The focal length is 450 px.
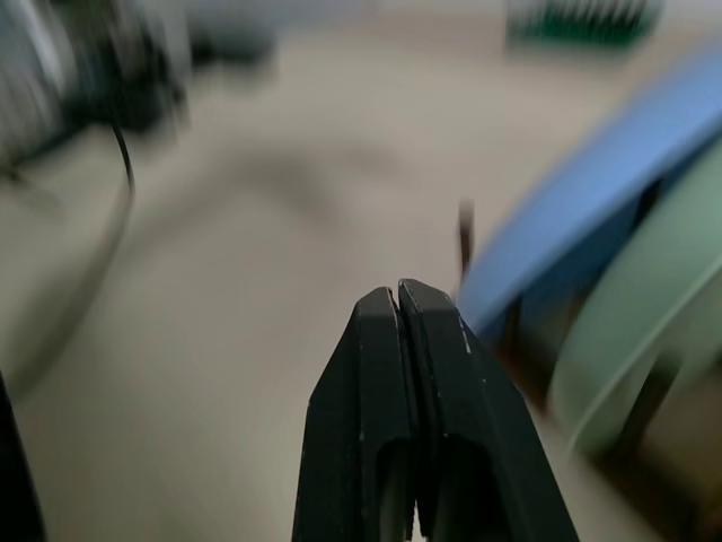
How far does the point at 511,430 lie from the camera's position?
60 mm

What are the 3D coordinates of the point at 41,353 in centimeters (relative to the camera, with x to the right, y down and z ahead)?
(-23.5, 6.2, 33.1)

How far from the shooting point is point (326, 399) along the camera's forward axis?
6.5 centimetres

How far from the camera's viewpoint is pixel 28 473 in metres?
0.268

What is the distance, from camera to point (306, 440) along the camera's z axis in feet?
0.197

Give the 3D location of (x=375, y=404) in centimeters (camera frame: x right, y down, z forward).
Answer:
(0.3, 1.8, 6.1)

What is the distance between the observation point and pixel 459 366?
0.066m

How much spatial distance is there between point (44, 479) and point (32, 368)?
94mm

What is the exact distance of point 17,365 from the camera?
12.94 inches

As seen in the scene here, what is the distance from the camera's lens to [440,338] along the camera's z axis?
7.0 centimetres

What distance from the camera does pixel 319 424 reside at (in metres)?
0.062

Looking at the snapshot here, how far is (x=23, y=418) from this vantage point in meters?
0.298

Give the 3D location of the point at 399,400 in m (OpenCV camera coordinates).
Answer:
(0.006, 0.018, 0.062)
